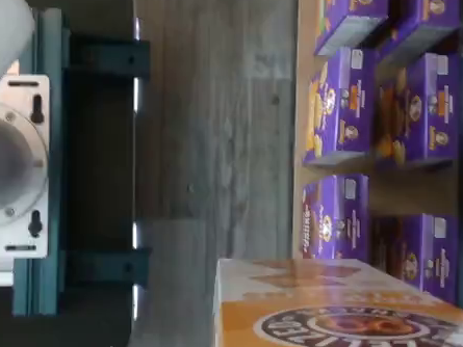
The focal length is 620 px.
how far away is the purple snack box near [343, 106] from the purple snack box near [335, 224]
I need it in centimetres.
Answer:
15.4 cm
